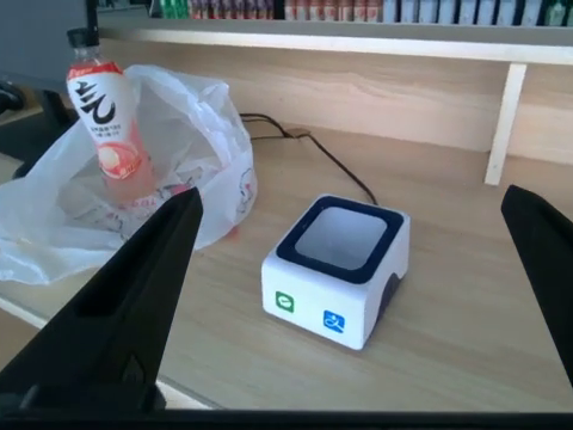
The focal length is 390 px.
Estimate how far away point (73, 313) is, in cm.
7.4
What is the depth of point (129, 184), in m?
0.50
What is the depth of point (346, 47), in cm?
51.1
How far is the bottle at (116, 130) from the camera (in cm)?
43.7
